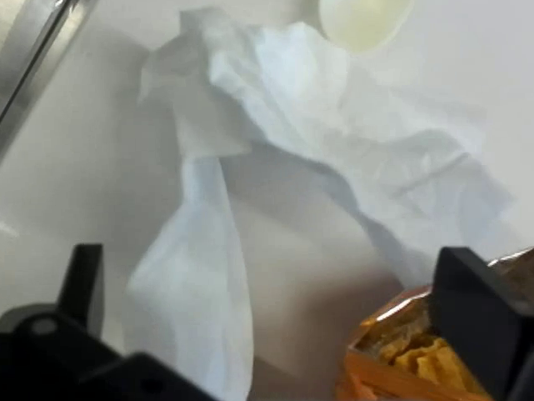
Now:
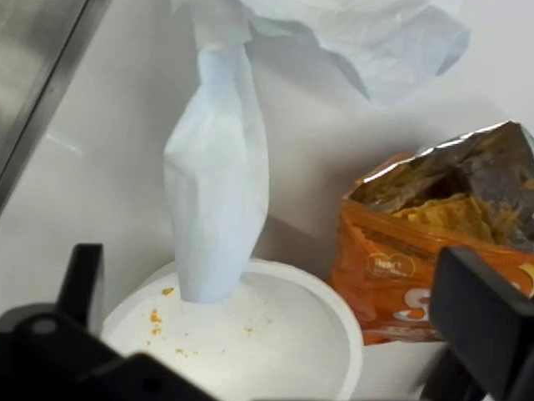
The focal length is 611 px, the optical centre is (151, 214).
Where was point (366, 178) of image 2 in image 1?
[376, 318]
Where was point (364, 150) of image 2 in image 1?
[356, 271]
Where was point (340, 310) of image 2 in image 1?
out of view
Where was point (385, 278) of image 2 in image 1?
out of view
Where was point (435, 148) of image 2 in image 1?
hidden
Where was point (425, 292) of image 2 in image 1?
out of view
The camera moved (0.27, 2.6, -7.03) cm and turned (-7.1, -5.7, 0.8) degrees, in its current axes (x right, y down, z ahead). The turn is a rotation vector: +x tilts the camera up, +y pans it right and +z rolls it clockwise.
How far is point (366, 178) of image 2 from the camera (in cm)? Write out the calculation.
In image 1: (376, 318)
Lens distortion: small
With the camera's turn undone = (376, 318) rotated by (7.1, 5.7, -0.8) degrees = (445, 240)
Disparity in x = 445 − 366 = 79 px
Pixels from centre = 445 − 151 = 294 px
Depth = (focal length × move right − pixels from centre × move ahead) / disparity = (611 × 0.27 − 294 × (-7.03)) / 79 = (164.97 − (-2066.82)) / 79 = 2231.79 / 79 = 28.3 cm
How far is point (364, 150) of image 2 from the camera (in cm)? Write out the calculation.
In image 1: (356, 271)
Lens distortion: small
With the camera's turn undone = (356, 271) rotated by (7.1, 5.7, -0.8) degrees = (426, 192)
Disparity in x = 426 − 364 = 62 px
Pixels from centre = 426 − 151 = 275 px
Depth = (focal length × move right − pixels from centre × move ahead) / disparity = (611 × 0.27 − 275 × (-7.03)) / 62 = (164.97 − (-1933.25)) / 62 = 2098.22 / 62 = 33.8 cm
